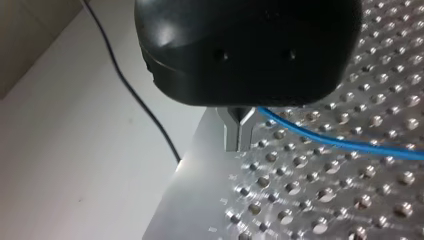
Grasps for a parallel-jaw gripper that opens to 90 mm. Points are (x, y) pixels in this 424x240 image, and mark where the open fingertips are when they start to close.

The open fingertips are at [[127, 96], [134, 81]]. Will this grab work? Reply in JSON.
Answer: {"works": true}

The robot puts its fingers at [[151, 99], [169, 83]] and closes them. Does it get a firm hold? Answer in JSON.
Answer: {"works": false, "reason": "misses"}

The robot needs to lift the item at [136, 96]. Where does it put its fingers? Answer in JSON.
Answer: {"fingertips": [[126, 94], [137, 85]]}

